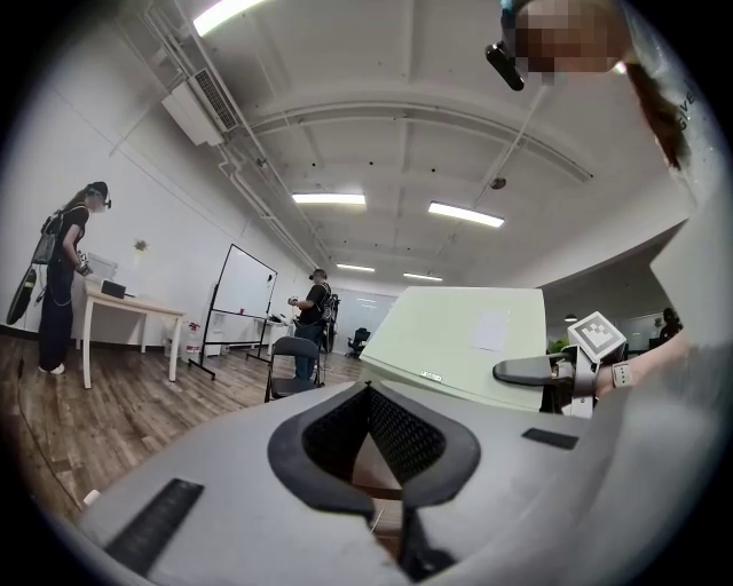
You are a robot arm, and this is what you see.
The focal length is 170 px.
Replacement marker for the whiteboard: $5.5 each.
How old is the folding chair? The photo doesn't show how old the chair is, so I can't tell.
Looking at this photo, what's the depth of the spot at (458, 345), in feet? 0.9
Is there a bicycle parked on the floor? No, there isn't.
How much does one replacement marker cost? One replacement marker costs $5.5.
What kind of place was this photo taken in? It was taken in a large indoor room with white walls and a wood-look floor.
